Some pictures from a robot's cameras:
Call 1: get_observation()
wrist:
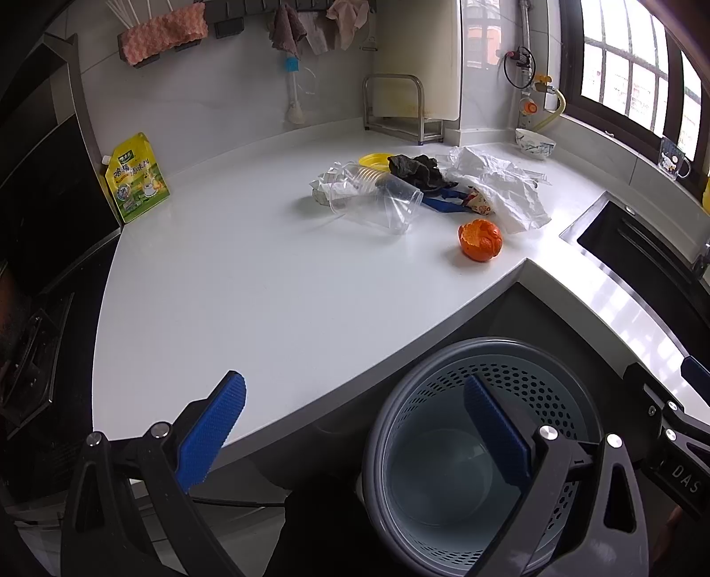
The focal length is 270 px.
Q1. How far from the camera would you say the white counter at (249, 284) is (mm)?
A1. I'd say 254 millimetres.

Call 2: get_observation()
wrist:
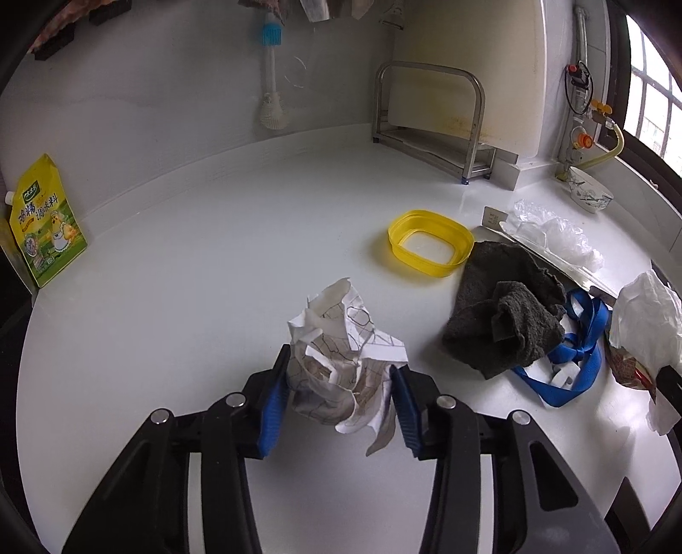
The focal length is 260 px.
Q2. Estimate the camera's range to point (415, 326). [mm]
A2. Depth: 170 millimetres.

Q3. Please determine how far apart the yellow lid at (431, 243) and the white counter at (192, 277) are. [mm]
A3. ~217 millimetres

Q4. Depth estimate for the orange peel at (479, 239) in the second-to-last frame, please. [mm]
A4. That's 242 millimetres.

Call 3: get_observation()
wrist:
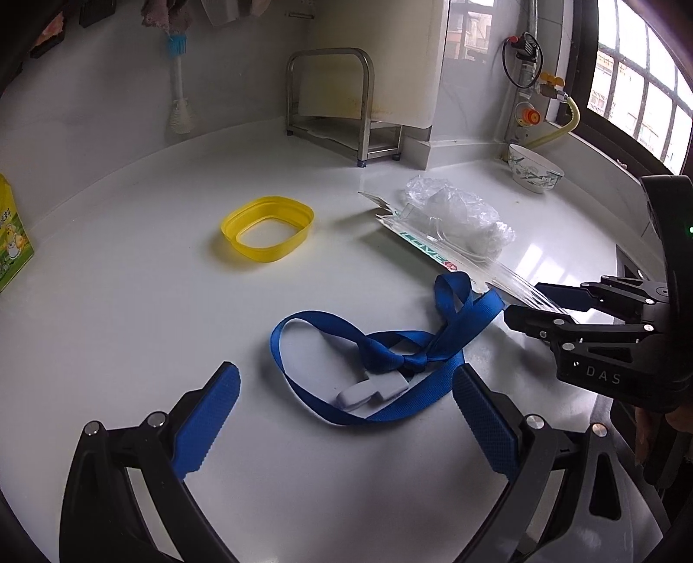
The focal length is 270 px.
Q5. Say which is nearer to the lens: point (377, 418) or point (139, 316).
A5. Closer: point (377, 418)

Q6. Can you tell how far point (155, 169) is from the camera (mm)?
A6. Roughly 319 millimetres from the viewpoint.

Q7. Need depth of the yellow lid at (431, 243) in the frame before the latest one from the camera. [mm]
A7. Maybe 230 millimetres.

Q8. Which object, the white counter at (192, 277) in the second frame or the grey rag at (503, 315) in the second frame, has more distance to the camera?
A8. the white counter

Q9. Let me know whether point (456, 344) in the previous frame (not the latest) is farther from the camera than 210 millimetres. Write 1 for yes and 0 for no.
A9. 0

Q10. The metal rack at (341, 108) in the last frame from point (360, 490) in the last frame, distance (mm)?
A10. Around 409 millimetres, point to point.

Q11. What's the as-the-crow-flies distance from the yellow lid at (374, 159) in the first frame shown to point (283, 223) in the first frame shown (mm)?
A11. 233 millimetres

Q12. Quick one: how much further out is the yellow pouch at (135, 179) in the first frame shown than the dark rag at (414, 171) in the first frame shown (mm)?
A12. About 85 millimetres further away.

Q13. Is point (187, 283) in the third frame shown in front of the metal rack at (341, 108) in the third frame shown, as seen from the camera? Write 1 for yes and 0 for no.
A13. 1

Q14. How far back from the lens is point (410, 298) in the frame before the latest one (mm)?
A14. Around 186 millimetres.

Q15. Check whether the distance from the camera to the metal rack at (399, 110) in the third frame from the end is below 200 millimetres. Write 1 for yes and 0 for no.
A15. 0

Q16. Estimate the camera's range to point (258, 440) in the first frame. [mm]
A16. It's about 167 millimetres away.

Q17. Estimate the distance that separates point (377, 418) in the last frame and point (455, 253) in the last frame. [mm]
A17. Roughly 155 millimetres in a straight line.

